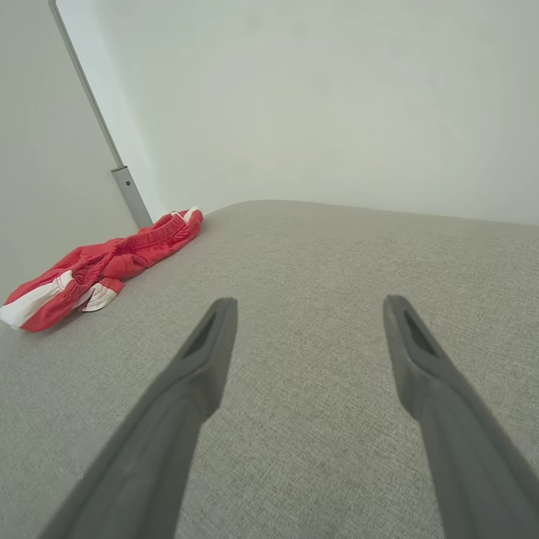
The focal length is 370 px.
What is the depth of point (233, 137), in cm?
79.2
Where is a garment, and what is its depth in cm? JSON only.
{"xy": [98, 270], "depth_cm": 39.5}
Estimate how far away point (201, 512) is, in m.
0.184
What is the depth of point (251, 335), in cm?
28.0
